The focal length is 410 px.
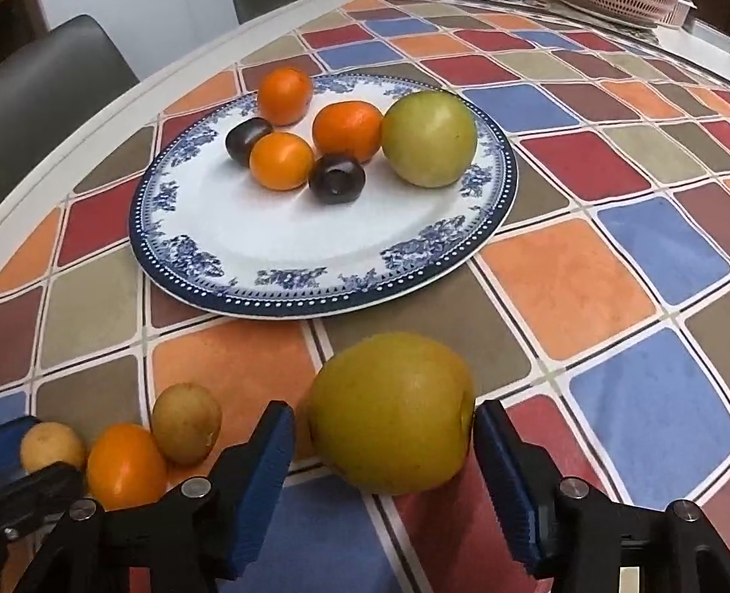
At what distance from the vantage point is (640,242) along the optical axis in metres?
0.179

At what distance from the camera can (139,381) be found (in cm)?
15.5

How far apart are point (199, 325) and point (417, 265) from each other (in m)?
0.097

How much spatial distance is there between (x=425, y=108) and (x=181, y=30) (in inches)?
40.61

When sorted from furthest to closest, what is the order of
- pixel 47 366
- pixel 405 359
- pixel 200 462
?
pixel 47 366 > pixel 200 462 > pixel 405 359

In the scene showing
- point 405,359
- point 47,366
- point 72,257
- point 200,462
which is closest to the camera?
point 405,359

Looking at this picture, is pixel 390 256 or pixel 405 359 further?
pixel 390 256

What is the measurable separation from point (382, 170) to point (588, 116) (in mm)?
180

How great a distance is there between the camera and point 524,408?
0.137m

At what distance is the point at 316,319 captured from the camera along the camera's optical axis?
16.7 cm

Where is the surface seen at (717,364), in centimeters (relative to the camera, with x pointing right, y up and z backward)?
(16.2, -3.1, -13.4)

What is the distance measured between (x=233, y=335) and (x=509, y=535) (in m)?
0.131

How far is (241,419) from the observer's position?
0.143 meters

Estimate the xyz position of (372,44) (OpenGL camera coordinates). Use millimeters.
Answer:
(5, 258, -362)

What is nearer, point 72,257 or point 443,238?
point 443,238

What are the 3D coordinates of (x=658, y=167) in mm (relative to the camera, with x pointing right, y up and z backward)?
(201, 90, -219)

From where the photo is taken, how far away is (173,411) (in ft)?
0.402

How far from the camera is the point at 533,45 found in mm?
354

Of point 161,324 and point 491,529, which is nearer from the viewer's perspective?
point 491,529

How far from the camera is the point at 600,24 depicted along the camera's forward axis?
447 millimetres

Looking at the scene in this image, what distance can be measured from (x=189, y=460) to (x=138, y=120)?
1.062ft

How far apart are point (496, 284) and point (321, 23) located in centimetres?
43.6

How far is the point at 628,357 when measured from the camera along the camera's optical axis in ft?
0.469
